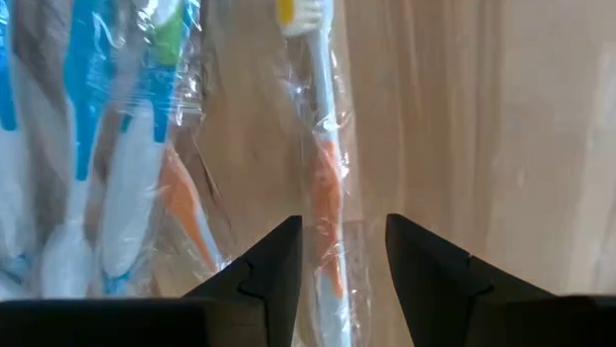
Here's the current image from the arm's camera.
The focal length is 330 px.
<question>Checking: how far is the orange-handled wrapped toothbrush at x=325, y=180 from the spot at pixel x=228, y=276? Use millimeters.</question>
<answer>63</answer>
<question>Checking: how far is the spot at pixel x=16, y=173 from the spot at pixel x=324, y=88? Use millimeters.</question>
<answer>102</answer>
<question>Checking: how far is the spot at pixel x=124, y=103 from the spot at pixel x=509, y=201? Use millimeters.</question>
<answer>142</answer>
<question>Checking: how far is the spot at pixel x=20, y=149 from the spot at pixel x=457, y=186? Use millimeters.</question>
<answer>149</answer>
